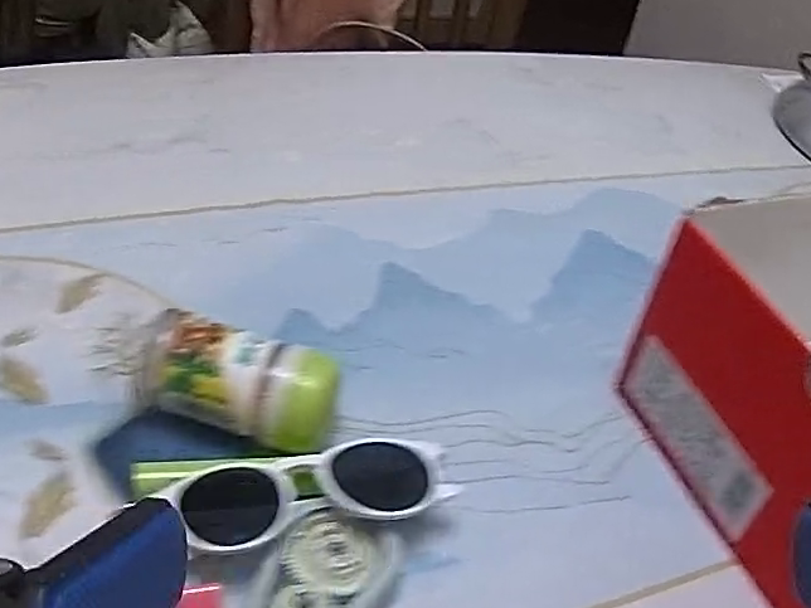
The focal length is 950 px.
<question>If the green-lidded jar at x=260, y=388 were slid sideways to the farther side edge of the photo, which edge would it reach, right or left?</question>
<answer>right</answer>
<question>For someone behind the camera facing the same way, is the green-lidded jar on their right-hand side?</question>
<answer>no</answer>
